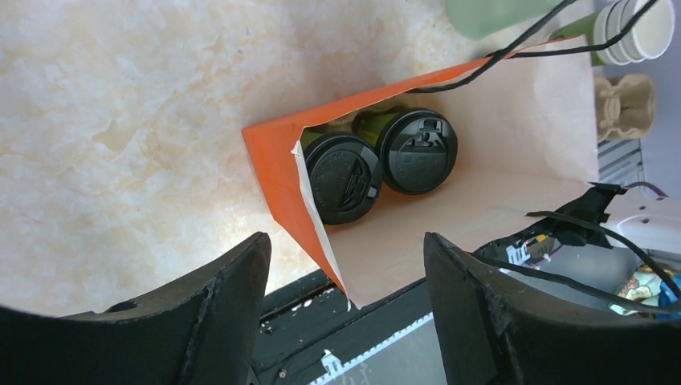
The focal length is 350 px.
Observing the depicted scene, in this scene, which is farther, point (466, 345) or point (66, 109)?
point (66, 109)

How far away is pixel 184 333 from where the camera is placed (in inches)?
2.68

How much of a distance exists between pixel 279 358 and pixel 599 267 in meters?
0.65

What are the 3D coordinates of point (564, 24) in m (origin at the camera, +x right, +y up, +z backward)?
(0.374, 0.289, -0.588)

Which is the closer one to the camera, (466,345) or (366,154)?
(466,345)

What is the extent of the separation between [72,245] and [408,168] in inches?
14.35

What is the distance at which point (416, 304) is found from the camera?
0.53 m

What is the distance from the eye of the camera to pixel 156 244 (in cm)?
39.7

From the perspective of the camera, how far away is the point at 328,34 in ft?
1.45

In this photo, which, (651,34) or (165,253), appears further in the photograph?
(651,34)

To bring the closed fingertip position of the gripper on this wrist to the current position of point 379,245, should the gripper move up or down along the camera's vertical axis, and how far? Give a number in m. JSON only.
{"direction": "down", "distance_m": 0.023}

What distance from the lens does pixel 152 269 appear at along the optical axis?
0.40 metres

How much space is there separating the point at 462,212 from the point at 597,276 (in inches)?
23.13

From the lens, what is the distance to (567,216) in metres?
0.48

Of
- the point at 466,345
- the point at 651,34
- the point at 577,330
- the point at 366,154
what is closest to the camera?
the point at 577,330

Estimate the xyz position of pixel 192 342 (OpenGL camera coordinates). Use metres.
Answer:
(-0.032, -0.031, -0.071)

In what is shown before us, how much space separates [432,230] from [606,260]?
2.071ft

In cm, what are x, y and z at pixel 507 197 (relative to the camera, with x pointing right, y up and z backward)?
(13.5, -0.4, -29.0)

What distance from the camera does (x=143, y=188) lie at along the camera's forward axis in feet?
1.27

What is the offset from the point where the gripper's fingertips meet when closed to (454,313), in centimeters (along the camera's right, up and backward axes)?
(3.2, -1.7, 4.5)

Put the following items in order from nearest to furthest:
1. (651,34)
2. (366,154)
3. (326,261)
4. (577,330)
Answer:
(577,330) → (326,261) → (366,154) → (651,34)

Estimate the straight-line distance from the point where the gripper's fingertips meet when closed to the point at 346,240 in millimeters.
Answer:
157

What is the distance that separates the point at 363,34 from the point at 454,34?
15.0cm

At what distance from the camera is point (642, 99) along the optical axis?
584 mm

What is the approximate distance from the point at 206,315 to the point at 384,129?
0.28 meters

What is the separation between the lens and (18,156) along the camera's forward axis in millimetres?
342

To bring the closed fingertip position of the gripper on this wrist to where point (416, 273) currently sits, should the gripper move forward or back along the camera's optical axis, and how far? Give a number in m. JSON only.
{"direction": "forward", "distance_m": 0.066}
